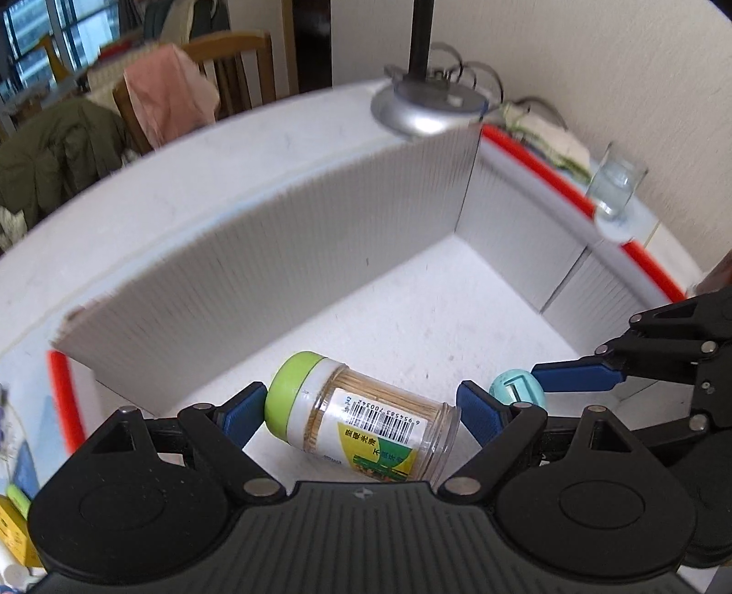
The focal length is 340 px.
How do the white box near [275, 256] and the toothpick jar near [366, 430] compare, which is closer to the camera?
1: the toothpick jar 2: the white box
1

Is it the case that the surface at [321, 51] is closer to the camera than the surface at [602, 299]?
1: Yes 2: No
2

Checking: how far is the surface at [561, 246] from my camera right now?
1: 0.095 metres 2: 0.022 metres 3: 0.195 metres 4: 0.046 metres
3

For my depth test, please say which of the surface at [591, 413] and the surface at [212, 376] is the farther object.
1: the surface at [591, 413] 2: the surface at [212, 376]
2

Along the viewing direction, how far away is the surface at [634, 274]?
1: 0.153 metres 2: 0.237 metres
1

what is distance of the surface at [329, 103] to the camera
1: 1.597 metres 2: 0.821 metres 3: 0.422 metres 4: 3.108 metres
3

